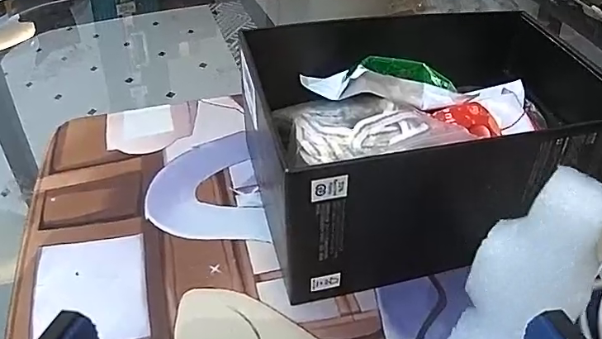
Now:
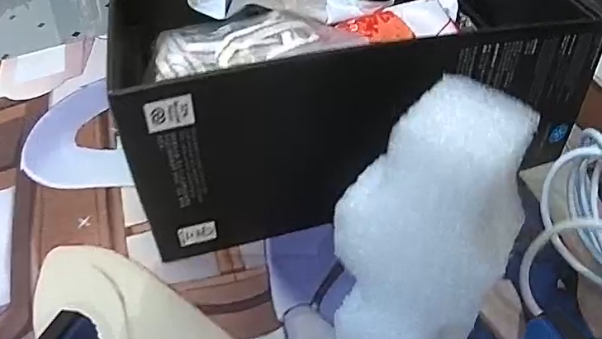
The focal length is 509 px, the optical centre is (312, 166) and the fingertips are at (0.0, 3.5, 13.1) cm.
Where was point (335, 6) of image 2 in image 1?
[430, 95]
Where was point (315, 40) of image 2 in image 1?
[426, 129]
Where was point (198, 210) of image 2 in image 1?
[331, 263]
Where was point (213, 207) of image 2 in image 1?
[342, 262]
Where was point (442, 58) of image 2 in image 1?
[528, 149]
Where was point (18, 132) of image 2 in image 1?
[137, 184]
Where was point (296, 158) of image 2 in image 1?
[413, 224]
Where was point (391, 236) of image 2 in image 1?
[504, 288]
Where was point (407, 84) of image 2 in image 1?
[499, 167]
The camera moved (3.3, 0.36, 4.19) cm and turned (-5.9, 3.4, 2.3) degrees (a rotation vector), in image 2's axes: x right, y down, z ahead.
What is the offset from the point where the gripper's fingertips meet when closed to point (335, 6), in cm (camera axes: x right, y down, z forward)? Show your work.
Same point in image 1: (430, 95)
Lens distortion: small
Corrected for the turn = (430, 95) rotated by (5.9, -3.4, -2.3) degrees = (397, 38)
Shift in x = 397 - 335 = 62 px
Pixels from centre = 397 - 312 = 85 px
Depth = (focal length * move right - pixels from centre * move ahead) / shift = (509 * 3.3 - 85 * 4.19) / 62 = (1679.7 - 356.15) / 62 = 1323.55 / 62 = 21.3 cm
Right of the camera: about 1.0 cm
Down from the camera: about -7.0 cm
From the fingertips = (right, down, depth) - fingertips = (1.0, -7.0, 21.3) - (0.0, 3.5, 13.1) = (1.0, -10.5, 8.2) cm
If I closed now, would that point be between the fingertips? no
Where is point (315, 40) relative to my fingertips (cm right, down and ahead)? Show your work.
Same point in image 1: (426, 129)
Lens distortion: small
Corrected for the turn = (426, 129) rotated by (5.9, -3.4, -2.3) degrees = (393, 72)
Shift in x = 393 - 315 = 78 px
Pixels from centre = 393 - 312 = 81 px
Depth = (focal length * move right - pixels from centre * move ahead) / shift = (509 * 3.3 - 81 * 4.19) / 78 = (1679.7 - 339.39) / 78 = 1340.31 / 78 = 17.2 cm
Right of the camera = (x - centre x) * depth / focal length = (315 - 312) * 17.2 / 509 = 0.1 cm
Down from the camera = (y - centre y) * depth / focal length = (40 - 166) * 17.2 / 509 = -4.3 cm
From the fingertips = (right, down, depth) - fingertips = (0.1, -4.3, 17.2) - (0.0, 3.5, 13.1) = (0.1, -7.8, 4.1) cm
If I closed now, would that point be between the fingertips? no
